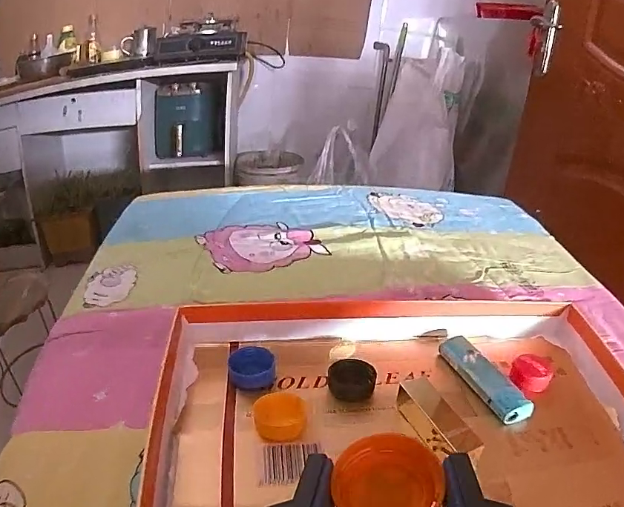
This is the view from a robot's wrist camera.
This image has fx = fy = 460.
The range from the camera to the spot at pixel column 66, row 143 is 1.78 meters.
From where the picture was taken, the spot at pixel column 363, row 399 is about 0.26 meters away.
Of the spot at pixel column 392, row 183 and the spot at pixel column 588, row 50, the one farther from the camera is the spot at pixel column 392, row 183.
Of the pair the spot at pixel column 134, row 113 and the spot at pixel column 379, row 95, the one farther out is the spot at pixel column 379, row 95.
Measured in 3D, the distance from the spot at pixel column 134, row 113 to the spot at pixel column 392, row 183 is 0.95 meters.
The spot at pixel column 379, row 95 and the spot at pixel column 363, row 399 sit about 1.92 meters from each other.
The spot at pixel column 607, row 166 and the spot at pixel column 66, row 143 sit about 1.97 meters from each other.
